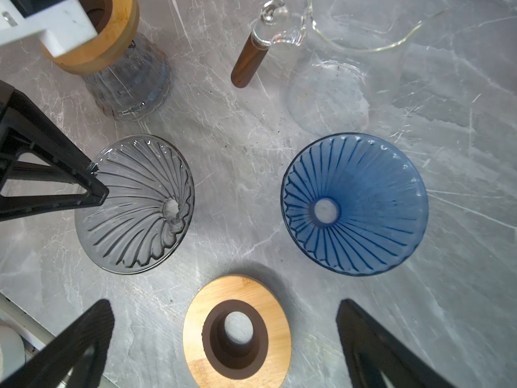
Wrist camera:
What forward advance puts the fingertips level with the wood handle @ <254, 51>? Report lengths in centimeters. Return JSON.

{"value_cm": 16.3}

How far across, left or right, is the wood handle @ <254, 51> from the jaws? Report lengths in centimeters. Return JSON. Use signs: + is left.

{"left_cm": -2.6}

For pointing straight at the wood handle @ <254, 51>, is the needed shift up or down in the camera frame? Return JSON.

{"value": "up"}

